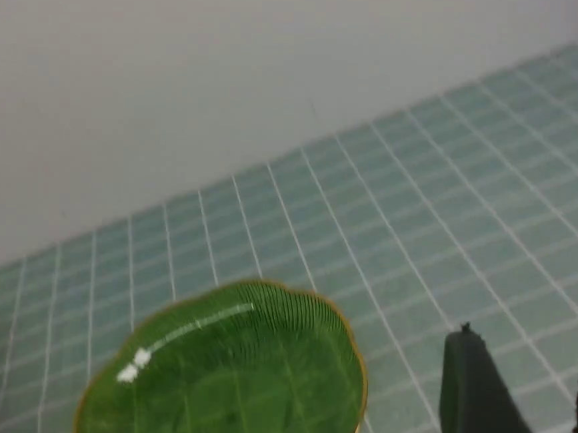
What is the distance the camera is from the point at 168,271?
70.1 cm

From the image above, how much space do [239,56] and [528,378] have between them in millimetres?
454

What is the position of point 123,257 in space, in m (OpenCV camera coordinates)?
(-0.205, 0.051, 0.749)

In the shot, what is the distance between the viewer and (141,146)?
2.437 feet

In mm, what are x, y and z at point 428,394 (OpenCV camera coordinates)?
(111, 142, 479)

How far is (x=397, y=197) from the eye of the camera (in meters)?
0.67

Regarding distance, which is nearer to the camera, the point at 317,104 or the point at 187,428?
the point at 187,428

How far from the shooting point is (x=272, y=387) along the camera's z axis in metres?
0.53

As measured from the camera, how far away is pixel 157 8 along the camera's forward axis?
0.64m

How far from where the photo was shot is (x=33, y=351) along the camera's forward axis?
2.209 feet

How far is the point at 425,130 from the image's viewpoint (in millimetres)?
743

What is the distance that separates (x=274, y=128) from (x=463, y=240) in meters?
0.29

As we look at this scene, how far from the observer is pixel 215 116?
74.0 cm

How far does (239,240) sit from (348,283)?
162 millimetres

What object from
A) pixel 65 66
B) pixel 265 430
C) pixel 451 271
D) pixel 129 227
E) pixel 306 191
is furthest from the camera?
pixel 129 227

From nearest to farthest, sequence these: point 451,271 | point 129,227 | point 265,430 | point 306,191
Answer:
point 265,430 < point 451,271 < point 306,191 < point 129,227

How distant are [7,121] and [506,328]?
1.852ft

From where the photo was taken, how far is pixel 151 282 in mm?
694

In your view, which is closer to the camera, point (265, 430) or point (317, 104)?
point (265, 430)

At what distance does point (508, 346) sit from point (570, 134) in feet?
0.93

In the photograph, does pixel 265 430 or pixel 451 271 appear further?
pixel 451 271

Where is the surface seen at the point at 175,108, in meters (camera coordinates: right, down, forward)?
(-0.134, -0.128, 0.719)

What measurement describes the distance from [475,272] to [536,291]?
57 mm
